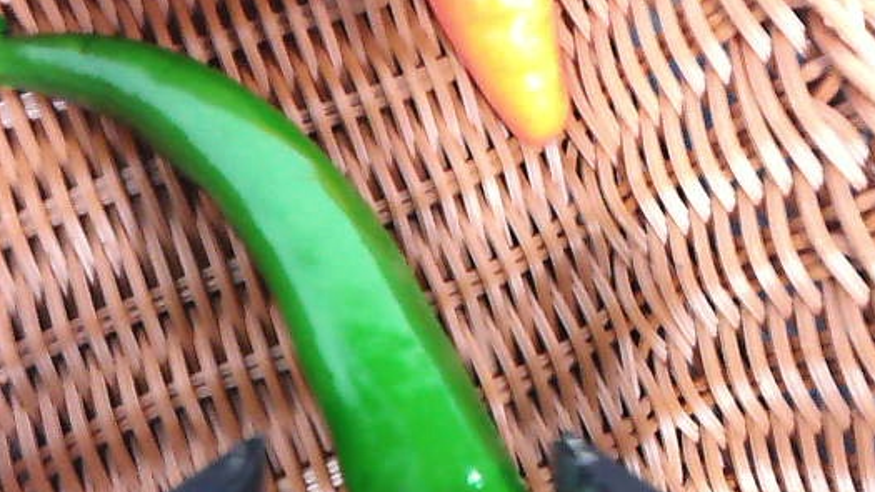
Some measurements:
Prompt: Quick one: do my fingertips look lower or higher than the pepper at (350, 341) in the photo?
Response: lower

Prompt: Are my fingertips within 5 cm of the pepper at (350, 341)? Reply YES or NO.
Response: YES

